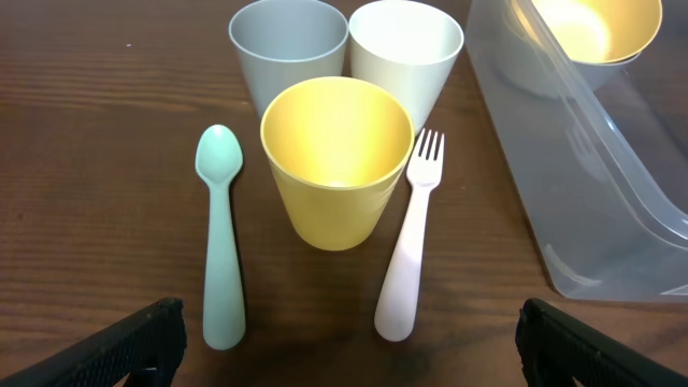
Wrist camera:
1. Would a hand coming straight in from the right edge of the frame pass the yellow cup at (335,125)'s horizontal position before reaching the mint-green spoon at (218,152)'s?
yes
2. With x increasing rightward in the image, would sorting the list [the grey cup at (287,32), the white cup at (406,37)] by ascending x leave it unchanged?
yes
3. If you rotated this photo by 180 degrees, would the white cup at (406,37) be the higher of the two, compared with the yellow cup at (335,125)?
no
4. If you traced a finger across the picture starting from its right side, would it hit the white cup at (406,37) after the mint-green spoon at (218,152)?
no
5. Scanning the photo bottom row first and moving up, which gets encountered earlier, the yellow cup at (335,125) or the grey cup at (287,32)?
the yellow cup
